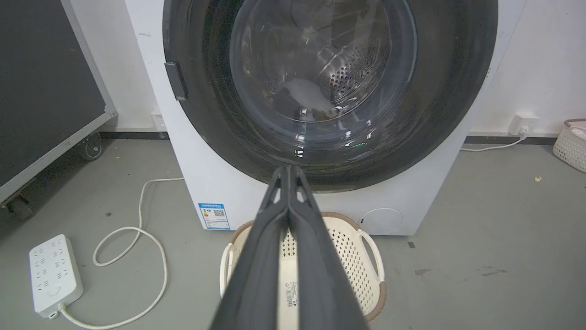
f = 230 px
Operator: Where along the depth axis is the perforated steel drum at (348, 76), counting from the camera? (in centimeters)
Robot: 41.4 cm
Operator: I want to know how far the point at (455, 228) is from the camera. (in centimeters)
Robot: 67.8 cm
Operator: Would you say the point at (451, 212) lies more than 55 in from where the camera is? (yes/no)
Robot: No
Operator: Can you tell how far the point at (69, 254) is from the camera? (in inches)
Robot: 23.7 in
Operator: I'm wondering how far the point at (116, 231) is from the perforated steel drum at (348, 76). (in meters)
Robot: 0.816 m
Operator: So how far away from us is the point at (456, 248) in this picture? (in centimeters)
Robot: 62.6 cm
